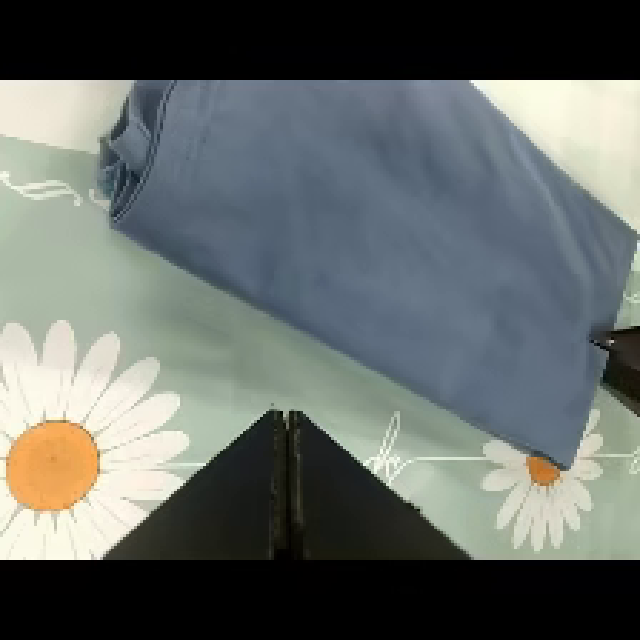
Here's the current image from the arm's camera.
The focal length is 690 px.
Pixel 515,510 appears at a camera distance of 43.1 cm.
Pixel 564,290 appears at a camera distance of 44.5 cm.
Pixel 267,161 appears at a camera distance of 33.9 cm.
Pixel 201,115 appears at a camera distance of 32.1 cm.
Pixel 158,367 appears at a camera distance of 31.0 cm.
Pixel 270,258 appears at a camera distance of 33.9 cm.
